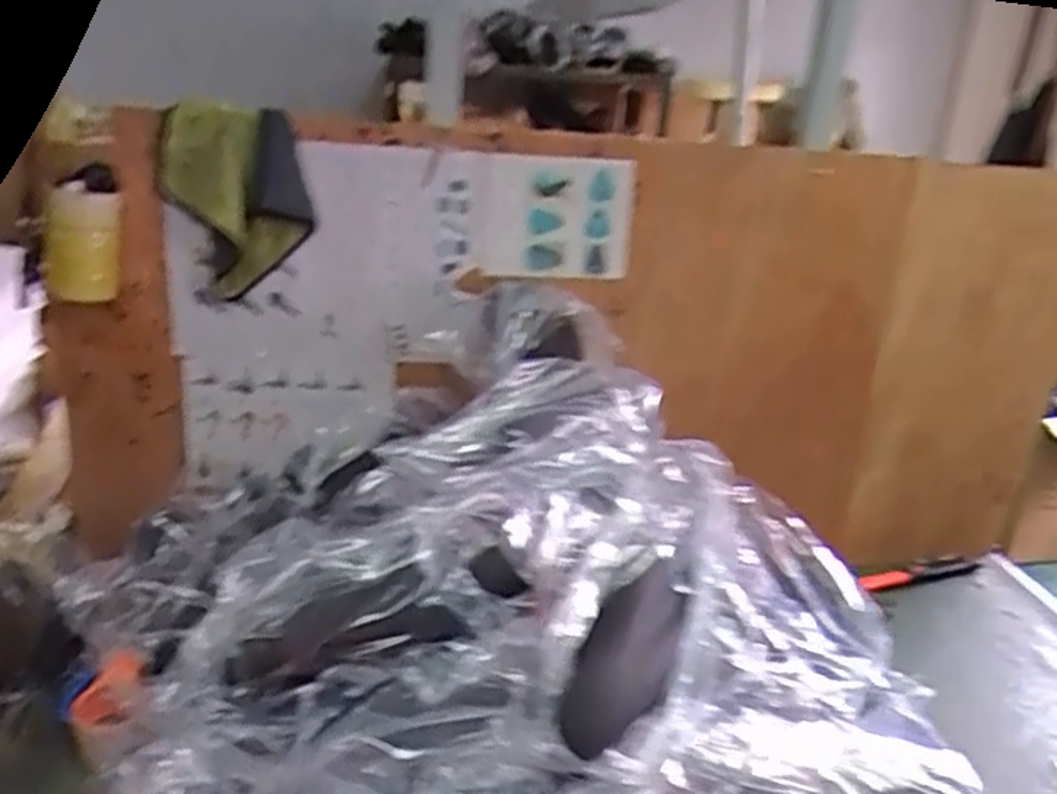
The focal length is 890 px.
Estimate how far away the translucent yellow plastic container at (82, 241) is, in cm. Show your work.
Endpoints: (88, 164), (83, 303)
True size ≈ 17.9 cm
Size in the image = √((88 − 83)² + (303 − 164)²) = 139 px
Depth = focal length × true size / size in the image = 890 × 17.9 / 139 = 114.6 cm
